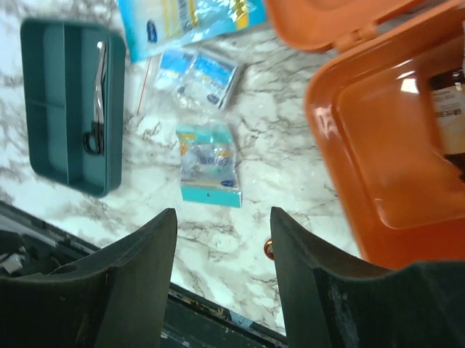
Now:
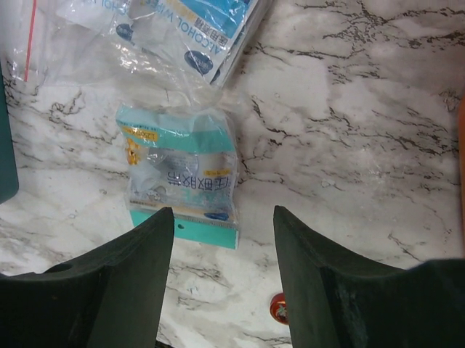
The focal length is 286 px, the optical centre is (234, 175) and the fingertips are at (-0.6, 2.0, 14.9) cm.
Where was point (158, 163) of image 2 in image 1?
[195, 151]
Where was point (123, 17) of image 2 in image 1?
[180, 84]
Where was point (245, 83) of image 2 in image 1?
[237, 108]
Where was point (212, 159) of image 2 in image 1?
[222, 147]
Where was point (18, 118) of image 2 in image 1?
[127, 140]
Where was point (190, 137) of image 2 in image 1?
[210, 135]
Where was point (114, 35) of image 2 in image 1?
[176, 92]
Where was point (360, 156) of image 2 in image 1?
[297, 139]
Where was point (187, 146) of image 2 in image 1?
[209, 140]
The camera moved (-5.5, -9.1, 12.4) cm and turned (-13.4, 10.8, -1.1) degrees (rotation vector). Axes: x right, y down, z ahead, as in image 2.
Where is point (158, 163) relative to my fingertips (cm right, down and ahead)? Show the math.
Same point in image 1: (195, 151)
Lens distortion: small
Corrected for the turn = (195, 151) rotated by (13.4, -10.8, 1.1) degrees = (135, 77)
Disparity in y = 77 − 163 = -86 px
Pixels from centre = 77 − 175 = -98 px
Depth = (focal length × move down − pixels from centre × move ahead) / disparity = (286 × (-9.1) − (-98) × 12.4) / (-86) = (-2602.6 − (-1215.2)) / (-86) = -1387.4 / (-86) = 16.1 cm
Right of the camera = (x − centre x) × depth / focal length = (158 − 234) × 16.1 / 286 = -4.3 cm
Down from the camera = (y − centre y) × depth / focal length = (163 − 175) × 16.1 / 286 = -0.7 cm
From the fingertips = (right, down, depth) − fingertips = (-4.3, -0.7, 16.1) − (-0.6, 2.0, 14.9) = (-3.7, -2.7, 1.2) cm
Would closing now pinch that exact spot? no
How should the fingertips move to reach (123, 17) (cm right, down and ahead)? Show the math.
Same point in image 1: (180, 84)
Lens distortion: small
Corrected for the turn = (180, 84) rotated by (13.4, -10.8, 1.1) degrees = (114, -8)
Disparity in y = -8 − 17 = -25 px
Pixels from centre = -8 − 175 = -183 px
Depth = (focal length × move down − pixels from centre × move ahead) / disparity = (286 × (-9.1) − (-183) × 12.4) / (-25) = (-2602.6 − (-2269.2)) / (-25) = -333.4 / (-25) = 13.3 cm
Right of the camera = (x − centre x) × depth / focal length = (123 − 234) × 13.3 / 286 = -5.2 cm
Down from the camera = (y − centre y) × depth / focal length = (17 − 175) × 13.3 / 286 = -7.3 cm
From the fingertips = (right, down, depth) − fingertips = (-5.2, -7.3, 13.3) − (-0.6, 2.0, 14.9) = (-4.6, -9.3, -1.6) cm
Would closing now pinch that exact spot? no
